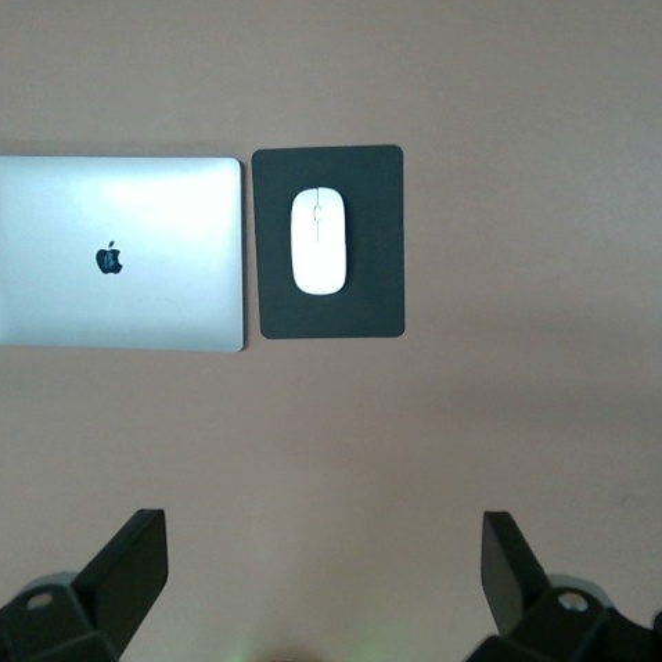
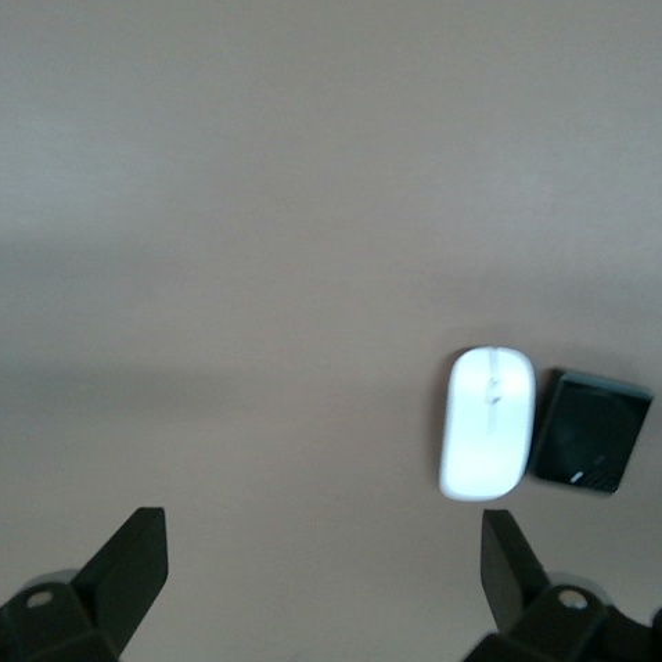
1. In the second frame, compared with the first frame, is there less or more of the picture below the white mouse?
less
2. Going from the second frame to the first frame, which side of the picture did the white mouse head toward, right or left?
left
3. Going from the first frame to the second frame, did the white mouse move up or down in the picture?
down
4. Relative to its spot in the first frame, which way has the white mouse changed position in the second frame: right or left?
right
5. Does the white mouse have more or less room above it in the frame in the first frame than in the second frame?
less
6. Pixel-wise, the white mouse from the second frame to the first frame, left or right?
left
